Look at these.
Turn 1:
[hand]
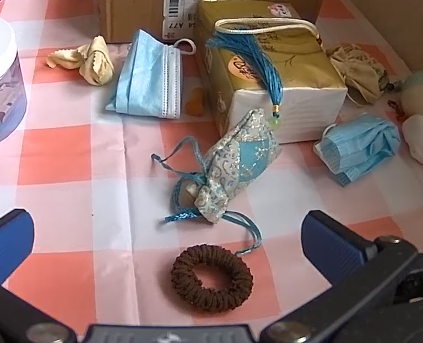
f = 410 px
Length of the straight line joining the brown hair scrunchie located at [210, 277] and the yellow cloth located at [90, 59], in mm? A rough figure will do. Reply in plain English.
Close to 206 mm.
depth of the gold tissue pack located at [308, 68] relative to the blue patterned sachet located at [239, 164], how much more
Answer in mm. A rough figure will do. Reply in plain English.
Close to 41 mm.
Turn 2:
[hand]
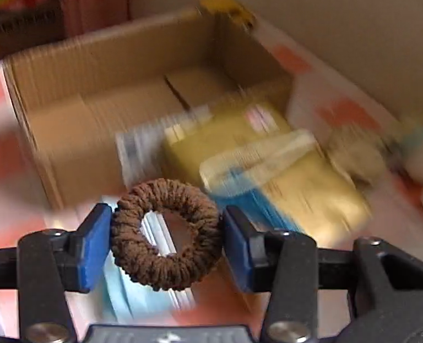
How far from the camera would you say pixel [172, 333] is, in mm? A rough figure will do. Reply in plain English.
Close to 65 mm.
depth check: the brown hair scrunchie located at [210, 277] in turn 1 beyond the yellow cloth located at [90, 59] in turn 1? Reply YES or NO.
NO.
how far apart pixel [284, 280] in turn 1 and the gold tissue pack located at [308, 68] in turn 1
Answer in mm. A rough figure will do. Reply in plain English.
Looks like 160 mm.
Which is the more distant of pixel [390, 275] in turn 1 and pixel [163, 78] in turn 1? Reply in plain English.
Pixel [163, 78] in turn 1, it's more distant.
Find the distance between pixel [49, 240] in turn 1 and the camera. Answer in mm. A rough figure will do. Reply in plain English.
The camera is 252 mm from pixel [49, 240] in turn 1.
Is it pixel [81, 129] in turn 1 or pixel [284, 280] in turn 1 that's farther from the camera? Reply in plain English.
pixel [81, 129] in turn 1
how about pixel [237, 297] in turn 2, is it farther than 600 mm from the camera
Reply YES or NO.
NO.
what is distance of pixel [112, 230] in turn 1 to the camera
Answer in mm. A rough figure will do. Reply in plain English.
Looks like 264 mm.
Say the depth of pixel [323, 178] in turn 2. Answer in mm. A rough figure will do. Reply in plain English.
I'd say 276 mm.
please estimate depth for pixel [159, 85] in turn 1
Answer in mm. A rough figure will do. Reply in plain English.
Somewhere near 326 mm.
